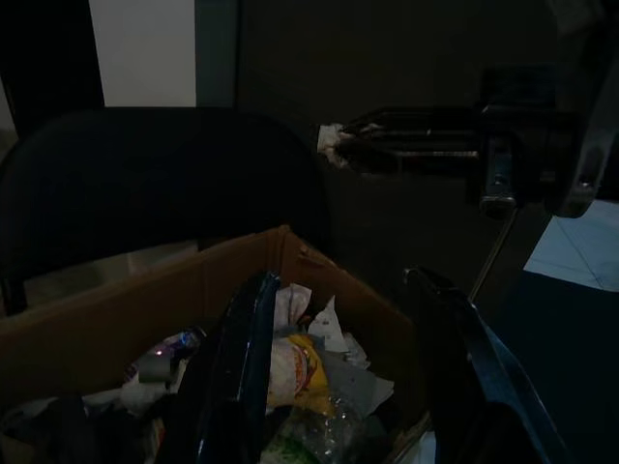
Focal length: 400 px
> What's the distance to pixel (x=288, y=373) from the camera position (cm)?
34.4 centimeters
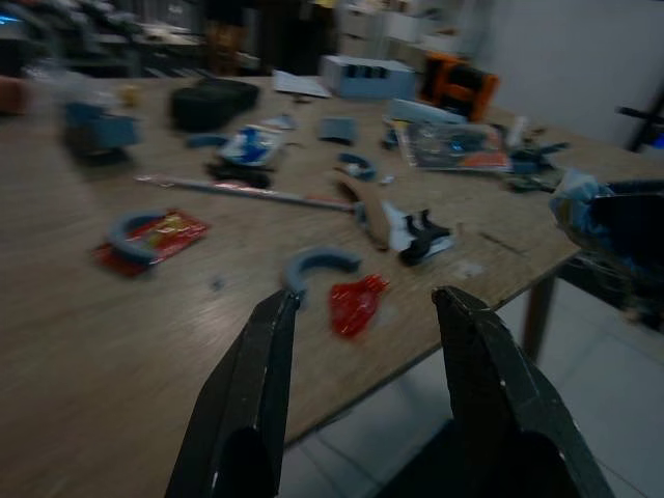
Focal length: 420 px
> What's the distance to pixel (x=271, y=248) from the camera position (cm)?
32.3 centimeters
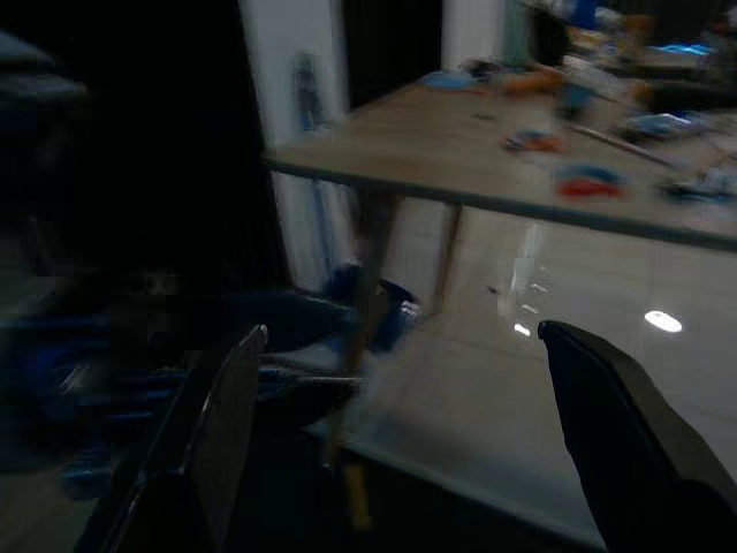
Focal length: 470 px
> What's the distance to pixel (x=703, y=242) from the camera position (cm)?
44.4 centimeters
